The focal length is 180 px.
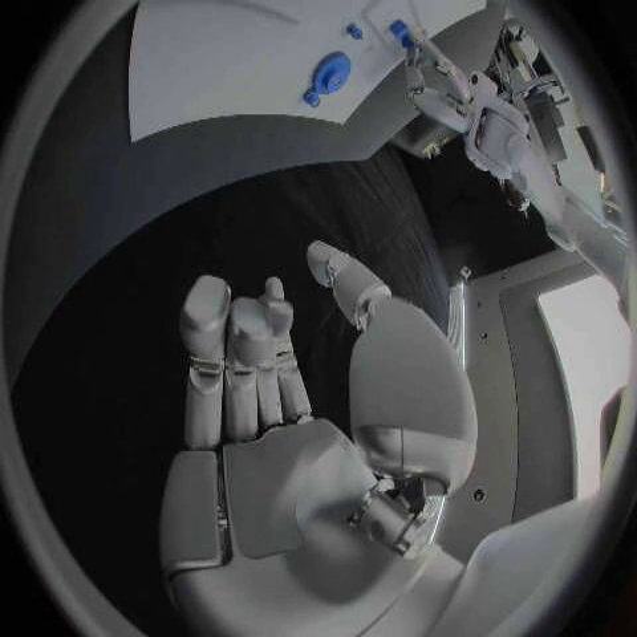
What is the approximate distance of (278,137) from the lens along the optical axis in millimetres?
250

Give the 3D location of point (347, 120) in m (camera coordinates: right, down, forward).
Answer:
(0.077, -0.360, 0.309)

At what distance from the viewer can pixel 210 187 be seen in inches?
9.49

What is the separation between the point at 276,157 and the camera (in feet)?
1.003

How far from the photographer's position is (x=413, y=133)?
1.020 meters

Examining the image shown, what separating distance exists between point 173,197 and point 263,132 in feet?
0.522

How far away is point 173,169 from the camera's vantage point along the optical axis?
0.153 metres

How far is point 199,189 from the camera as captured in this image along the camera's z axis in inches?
8.92

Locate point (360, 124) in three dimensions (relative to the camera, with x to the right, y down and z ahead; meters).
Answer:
(0.125, -0.410, 0.358)

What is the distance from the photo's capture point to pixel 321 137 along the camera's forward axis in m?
0.333

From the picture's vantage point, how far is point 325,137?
0.342m

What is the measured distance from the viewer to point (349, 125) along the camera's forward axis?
34.2 centimetres

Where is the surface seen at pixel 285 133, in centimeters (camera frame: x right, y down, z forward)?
(-4.9, -26.3, 25.3)
